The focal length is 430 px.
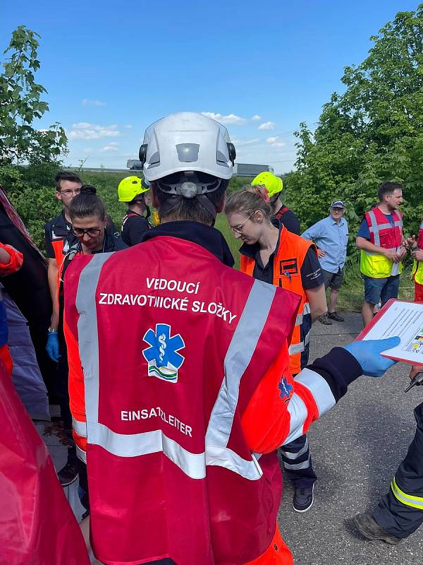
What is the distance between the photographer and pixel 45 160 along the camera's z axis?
6.12 metres

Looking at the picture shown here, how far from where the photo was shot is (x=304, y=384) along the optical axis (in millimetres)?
1243

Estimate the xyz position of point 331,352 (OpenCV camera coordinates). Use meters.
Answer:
(0.39, 0.23, 1.37)

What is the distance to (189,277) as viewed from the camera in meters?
1.07

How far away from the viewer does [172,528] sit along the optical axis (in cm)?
118

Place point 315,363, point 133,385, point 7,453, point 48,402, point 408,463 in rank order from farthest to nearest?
1. point 48,402
2. point 408,463
3. point 315,363
4. point 133,385
5. point 7,453

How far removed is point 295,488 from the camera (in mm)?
2955

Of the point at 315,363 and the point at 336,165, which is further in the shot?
the point at 336,165

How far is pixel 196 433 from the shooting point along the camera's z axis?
109cm

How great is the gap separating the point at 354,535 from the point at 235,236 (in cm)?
200

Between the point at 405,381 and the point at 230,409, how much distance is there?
409cm

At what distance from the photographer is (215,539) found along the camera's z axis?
45.6 inches

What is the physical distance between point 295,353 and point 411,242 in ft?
9.17

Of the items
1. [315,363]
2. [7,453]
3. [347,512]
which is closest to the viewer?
[7,453]

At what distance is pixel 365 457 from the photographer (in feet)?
10.7

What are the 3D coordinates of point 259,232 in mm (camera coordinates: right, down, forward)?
(314, -333, 2811)

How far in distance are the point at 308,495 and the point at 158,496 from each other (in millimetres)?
1964

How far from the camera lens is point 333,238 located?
6566 mm

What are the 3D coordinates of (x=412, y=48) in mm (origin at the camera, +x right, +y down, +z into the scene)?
(7099, -8272, 15070)

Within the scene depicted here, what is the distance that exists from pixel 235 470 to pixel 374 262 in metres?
5.02

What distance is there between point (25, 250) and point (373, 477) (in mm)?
2959

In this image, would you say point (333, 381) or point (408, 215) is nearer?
point (333, 381)
